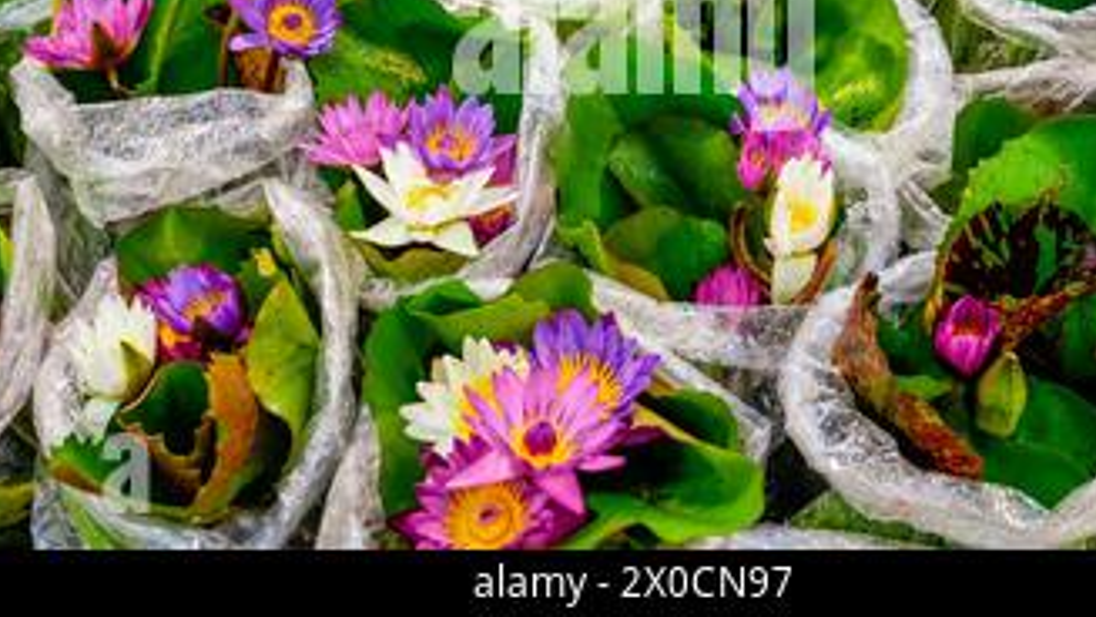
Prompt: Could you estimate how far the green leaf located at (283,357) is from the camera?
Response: Approx. 5.1 ft.

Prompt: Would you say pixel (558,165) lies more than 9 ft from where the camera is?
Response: No.

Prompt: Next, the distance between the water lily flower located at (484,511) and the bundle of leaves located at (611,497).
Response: Approx. 0.3 ft.

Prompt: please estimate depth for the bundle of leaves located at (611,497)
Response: Approx. 4.9 ft.

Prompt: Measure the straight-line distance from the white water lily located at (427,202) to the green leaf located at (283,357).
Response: Approx. 0.5 ft.

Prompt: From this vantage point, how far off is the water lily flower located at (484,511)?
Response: Approx. 4.8 ft.

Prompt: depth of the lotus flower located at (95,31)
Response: Approx. 5.5 ft.

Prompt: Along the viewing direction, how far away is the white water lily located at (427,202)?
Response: Approx. 5.3 ft.

